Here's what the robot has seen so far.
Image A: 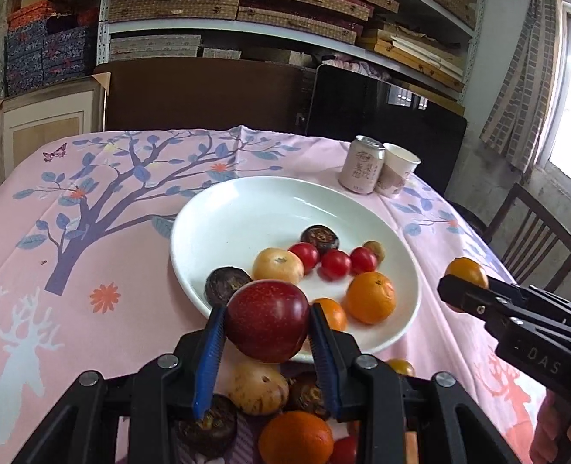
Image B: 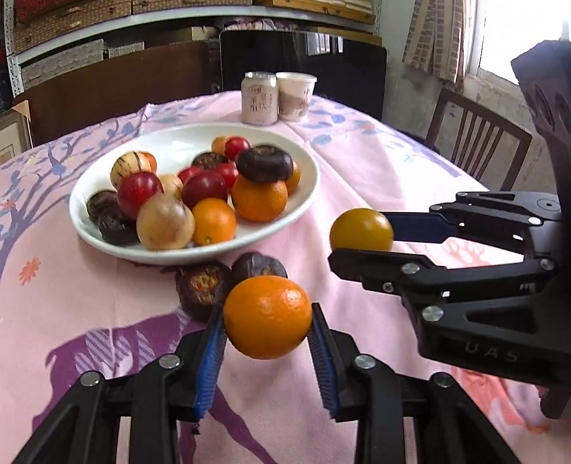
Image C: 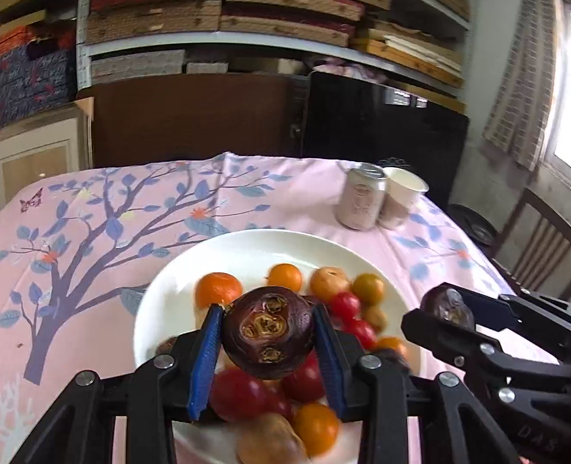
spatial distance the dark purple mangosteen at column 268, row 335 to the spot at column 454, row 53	170.1 centimeters
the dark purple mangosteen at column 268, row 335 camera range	9.9 centimeters
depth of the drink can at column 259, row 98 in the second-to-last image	40.8 centimeters
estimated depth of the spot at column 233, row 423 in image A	13.4 centimeters
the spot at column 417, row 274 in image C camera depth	33.3 centimeters
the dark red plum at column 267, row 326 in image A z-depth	10.2 centimeters
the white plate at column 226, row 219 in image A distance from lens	29.6 centimeters
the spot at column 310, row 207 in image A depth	35.8 centimeters
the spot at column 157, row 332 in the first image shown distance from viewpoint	18.6 centimeters
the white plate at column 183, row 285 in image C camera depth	24.1 centimeters
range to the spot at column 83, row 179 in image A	32.5 centimeters
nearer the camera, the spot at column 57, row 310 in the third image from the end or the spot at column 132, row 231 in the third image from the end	the spot at column 57, row 310 in the third image from the end
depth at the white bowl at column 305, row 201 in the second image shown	21.2 centimeters
